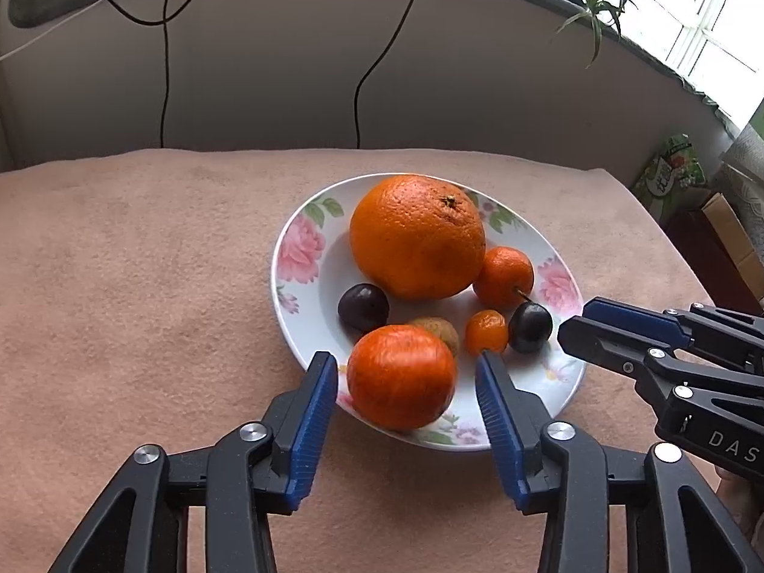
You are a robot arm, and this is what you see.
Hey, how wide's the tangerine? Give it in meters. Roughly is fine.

0.04

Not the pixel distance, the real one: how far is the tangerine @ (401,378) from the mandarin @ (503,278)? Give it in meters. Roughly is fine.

0.11

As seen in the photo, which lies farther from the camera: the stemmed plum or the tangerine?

stemmed plum

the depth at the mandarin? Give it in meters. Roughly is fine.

0.20

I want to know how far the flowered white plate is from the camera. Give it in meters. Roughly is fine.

0.19

